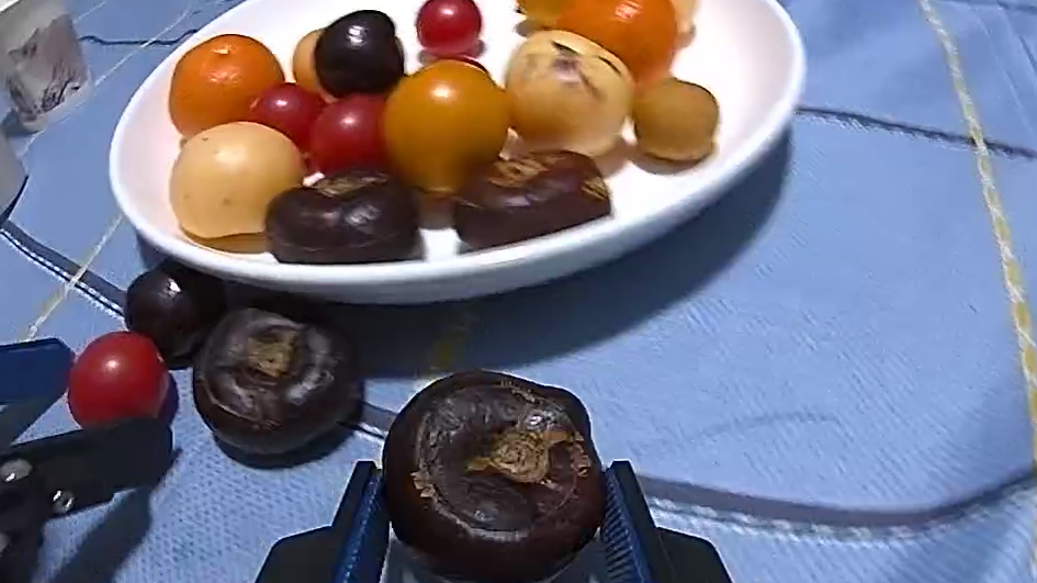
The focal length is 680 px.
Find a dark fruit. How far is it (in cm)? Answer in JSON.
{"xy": [494, 495], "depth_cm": 11.0}
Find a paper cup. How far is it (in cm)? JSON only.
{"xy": [19, 35], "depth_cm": 27.9}
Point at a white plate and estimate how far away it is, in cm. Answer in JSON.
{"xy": [744, 49], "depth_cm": 22.7}
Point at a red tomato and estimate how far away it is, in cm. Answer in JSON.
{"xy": [116, 377], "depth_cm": 15.7}
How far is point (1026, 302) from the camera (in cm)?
15.4
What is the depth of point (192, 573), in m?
0.14
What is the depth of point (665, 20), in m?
0.21
